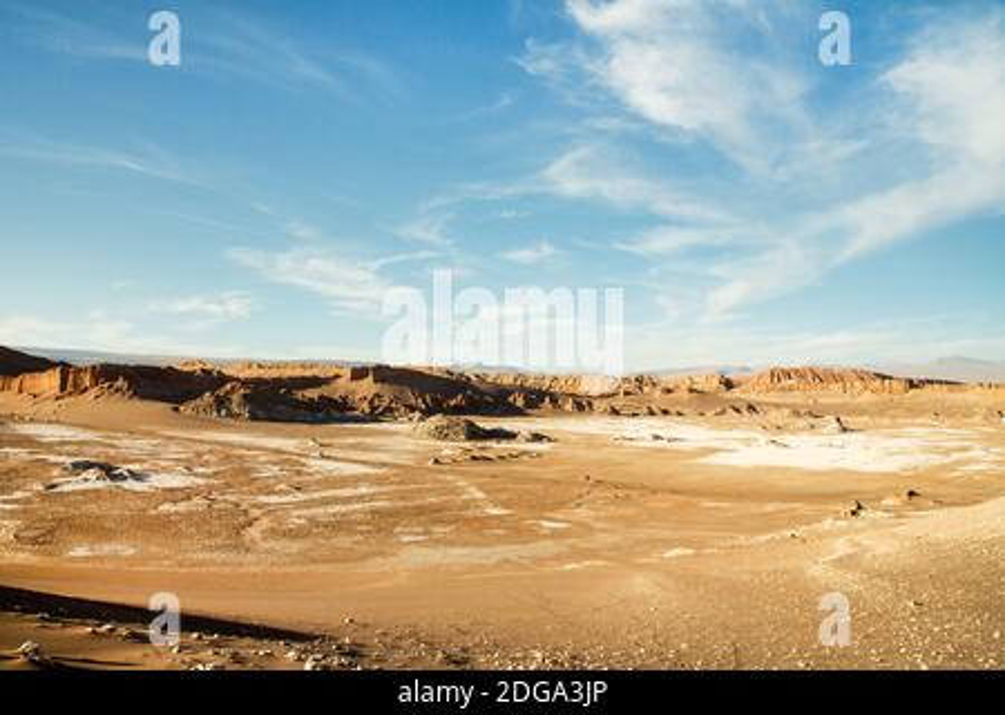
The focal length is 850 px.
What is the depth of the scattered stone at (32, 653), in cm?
707.0
